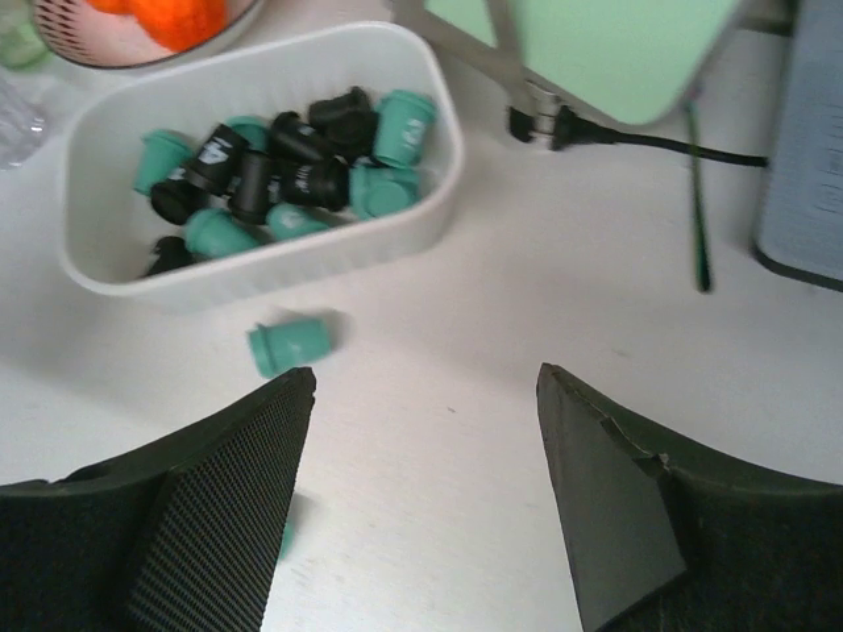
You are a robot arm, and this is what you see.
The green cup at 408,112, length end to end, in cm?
4.6
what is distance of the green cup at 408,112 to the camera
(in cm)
32.1
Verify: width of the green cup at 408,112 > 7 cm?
No.
